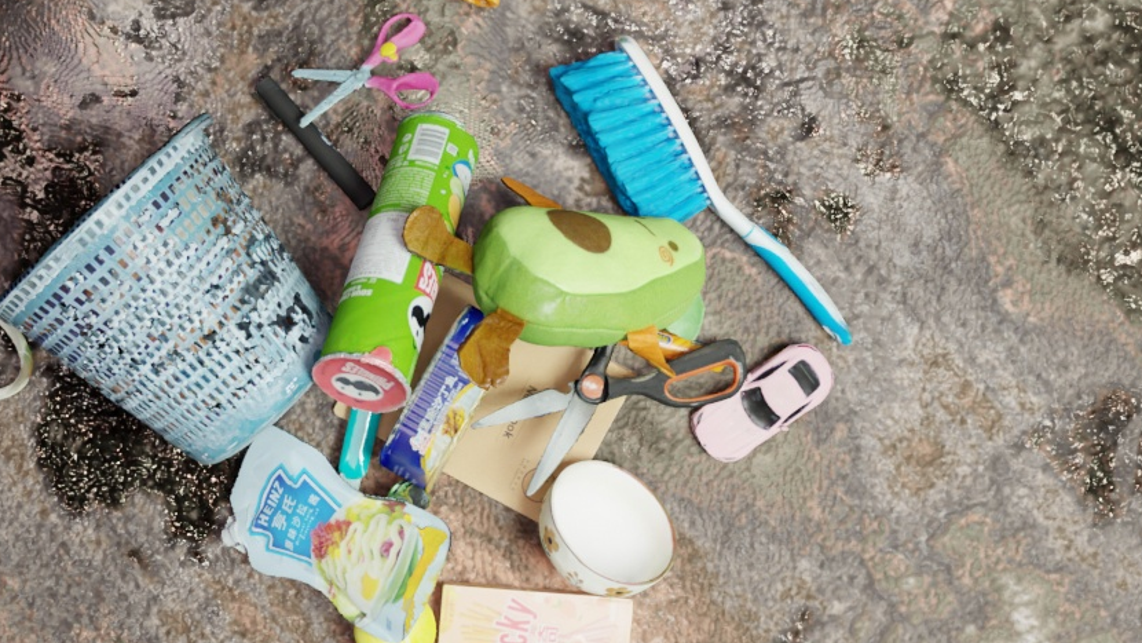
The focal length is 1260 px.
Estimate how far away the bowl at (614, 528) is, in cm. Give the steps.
Edge pixels: (602, 460), (602, 595)
Real span across the view ≈ 10.8 cm
Apparent span = 595 - 460 = 135 px
Distance = focal length * real span / apparent span = 1260 * 10.8 / 135 = 100.8 cm
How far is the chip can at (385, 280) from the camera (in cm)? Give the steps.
Edge pixels: (450, 116), (347, 406)
Real span across the view ≈ 23.1 cm
Apparent span = sqrt((450 - 347)^2 + (406 - 116)^2) = 308 px
Distance = focal length * real span / apparent span = 1260 * 23.1 / 308 = 94.5 cm
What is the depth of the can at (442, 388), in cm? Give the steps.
Edge pixels: (491, 318), (400, 478)
Real span across the view ≈ 14.5 cm
Apparent span = sqrt((491 - 400)^2 + (478 - 318)^2) = 184 px
Distance = focal length * real span / apparent span = 1260 * 14.5 / 184 = 99.3 cm
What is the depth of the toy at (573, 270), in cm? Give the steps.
Edge pixels: (407, 247), (704, 249)
Real span across the view ≈ 21.8 cm
Apparent span = sqrt((704 - 407)^2 + (249 - 247)^2) = 297 px
Distance = focal length * real span / apparent span = 1260 * 21.8 / 297 = 92.5 cm
